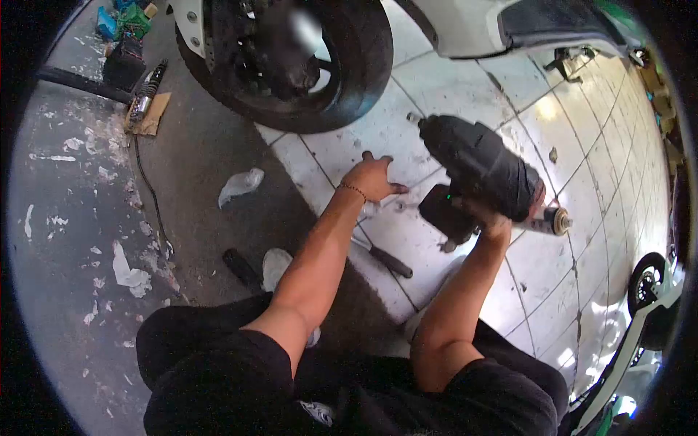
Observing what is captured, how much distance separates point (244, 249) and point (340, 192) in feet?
1.148

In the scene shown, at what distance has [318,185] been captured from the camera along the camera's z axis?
550 mm

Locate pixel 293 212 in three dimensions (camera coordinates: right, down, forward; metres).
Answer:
(-0.139, -0.008, 0.547)

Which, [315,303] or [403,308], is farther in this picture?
[403,308]

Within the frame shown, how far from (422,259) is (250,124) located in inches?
22.94

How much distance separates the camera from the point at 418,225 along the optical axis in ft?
1.767

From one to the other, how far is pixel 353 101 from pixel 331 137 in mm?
208

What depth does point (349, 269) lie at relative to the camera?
554 millimetres

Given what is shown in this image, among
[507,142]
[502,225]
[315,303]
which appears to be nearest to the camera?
[502,225]

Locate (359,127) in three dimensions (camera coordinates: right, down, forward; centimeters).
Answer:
(2.5, -22.2, 53.8)

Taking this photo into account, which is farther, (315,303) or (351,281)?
(351,281)

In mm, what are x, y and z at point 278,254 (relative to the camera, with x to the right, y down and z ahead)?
(-176, 96, 529)

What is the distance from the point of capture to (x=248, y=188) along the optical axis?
0.522 metres

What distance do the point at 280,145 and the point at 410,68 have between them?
423mm

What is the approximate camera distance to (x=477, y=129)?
0.645ft

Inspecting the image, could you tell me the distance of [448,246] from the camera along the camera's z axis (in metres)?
0.533

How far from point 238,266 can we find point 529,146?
95.3cm

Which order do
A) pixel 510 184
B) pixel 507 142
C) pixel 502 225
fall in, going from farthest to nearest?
pixel 507 142 > pixel 502 225 > pixel 510 184

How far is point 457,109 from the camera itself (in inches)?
20.26

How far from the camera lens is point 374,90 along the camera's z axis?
0.315m

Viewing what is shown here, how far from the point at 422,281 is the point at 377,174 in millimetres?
320

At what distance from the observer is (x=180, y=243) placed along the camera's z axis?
0.589m

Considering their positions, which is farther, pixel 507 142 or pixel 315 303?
pixel 507 142
